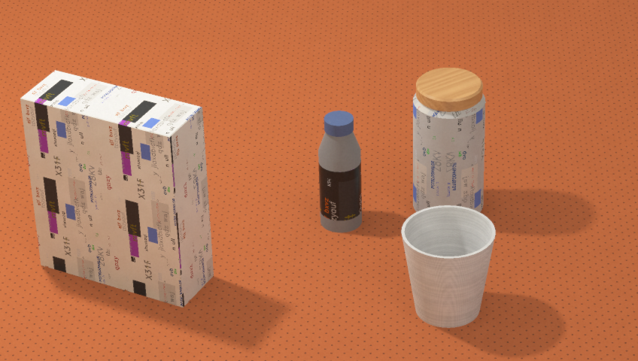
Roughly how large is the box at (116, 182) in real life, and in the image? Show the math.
Actual size: about 21.0 cm
Edge pixels: (110, 84), (124, 289)
Size in the image = sqrt((124 - 110)^2 + (289 - 84)^2) = 205 px
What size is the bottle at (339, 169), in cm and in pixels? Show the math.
Actual size: about 13.1 cm
Edge pixels: (338, 110), (341, 231)
Size in the image = sqrt((341 - 338)^2 + (231 - 110)^2) = 121 px
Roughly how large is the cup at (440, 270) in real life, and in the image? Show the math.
Actual size: about 11.7 cm
Edge pixels: (429, 323), (454, 205)
Size in the image = sqrt((454 - 429)^2 + (323 - 205)^2) = 121 px
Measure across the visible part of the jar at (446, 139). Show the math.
Actual size: about 7.2 cm
Edge pixels: (413, 139), (484, 139)
Size in the image = 484 - 413 = 71 px
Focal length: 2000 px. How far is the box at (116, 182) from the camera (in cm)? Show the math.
Depth = focal length * actual size / size in the image = 2000 * 21.0 / 205 = 204.9 cm
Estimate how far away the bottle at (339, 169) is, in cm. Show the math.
Depth = focal length * actual size / size in the image = 2000 * 13.1 / 121 = 216.5 cm
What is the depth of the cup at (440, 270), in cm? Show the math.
Depth = focal length * actual size / size in the image = 2000 * 11.7 / 121 = 193.4 cm
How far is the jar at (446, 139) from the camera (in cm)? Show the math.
Depth = focal length * actual size / size in the image = 2000 * 7.2 / 71 = 202.8 cm
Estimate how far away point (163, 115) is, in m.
1.900
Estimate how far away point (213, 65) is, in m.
2.385
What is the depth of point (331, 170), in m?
2.040
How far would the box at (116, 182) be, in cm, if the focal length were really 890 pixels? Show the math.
Depth = focal length * actual size / size in the image = 890 * 21.0 / 205 = 91.2 cm
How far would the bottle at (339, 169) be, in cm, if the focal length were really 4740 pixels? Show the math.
Depth = focal length * actual size / size in the image = 4740 * 13.1 / 121 = 513.2 cm
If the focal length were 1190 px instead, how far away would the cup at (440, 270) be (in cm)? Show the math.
Depth = focal length * actual size / size in the image = 1190 * 11.7 / 121 = 115.1 cm
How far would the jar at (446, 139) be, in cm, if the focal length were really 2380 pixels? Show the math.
Depth = focal length * actual size / size in the image = 2380 * 7.2 / 71 = 241.4 cm
